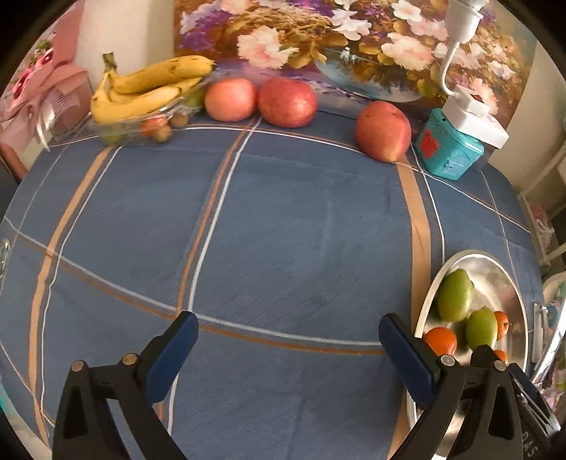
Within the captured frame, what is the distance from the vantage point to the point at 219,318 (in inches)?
6.15

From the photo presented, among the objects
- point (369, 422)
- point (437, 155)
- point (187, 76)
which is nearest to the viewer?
point (369, 422)

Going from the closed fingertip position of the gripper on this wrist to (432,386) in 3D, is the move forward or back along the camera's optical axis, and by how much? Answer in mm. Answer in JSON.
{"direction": "back", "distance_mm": 77}

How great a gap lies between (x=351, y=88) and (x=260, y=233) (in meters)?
0.253

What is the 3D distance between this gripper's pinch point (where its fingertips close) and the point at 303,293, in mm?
41

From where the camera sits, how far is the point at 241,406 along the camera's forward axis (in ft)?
0.424

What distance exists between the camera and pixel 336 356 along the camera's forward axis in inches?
5.96

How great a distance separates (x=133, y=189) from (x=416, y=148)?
0.399m

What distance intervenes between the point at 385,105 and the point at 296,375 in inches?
11.54

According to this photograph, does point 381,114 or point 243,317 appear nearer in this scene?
point 243,317

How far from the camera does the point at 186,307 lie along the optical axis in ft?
0.514

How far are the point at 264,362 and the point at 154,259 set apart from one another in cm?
12.9

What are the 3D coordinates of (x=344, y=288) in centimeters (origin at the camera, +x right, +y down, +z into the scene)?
(4.8, 3.3, 17.3)

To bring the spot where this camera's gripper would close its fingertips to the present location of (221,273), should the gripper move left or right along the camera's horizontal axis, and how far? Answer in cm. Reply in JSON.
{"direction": "left", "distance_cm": 5.2}

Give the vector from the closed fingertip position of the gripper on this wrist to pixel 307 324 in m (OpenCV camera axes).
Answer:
(0.016, 0.024, 0.029)

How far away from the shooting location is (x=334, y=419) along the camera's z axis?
12.9 cm

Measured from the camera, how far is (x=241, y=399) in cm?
13.2

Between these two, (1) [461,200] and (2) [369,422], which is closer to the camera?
(2) [369,422]

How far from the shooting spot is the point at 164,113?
18.8 centimetres

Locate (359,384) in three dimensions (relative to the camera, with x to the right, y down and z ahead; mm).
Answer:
(58, 108, 142)

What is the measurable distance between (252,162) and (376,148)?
0.478 ft

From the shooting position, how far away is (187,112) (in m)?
0.219

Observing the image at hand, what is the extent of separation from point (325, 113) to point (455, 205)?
233mm

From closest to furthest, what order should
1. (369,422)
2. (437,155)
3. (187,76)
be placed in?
(369,422) → (187,76) → (437,155)

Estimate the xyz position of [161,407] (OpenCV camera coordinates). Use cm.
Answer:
(-10.1, 12.8, 11.8)

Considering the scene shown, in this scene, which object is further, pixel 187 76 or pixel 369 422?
pixel 187 76

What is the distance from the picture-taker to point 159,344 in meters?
0.071
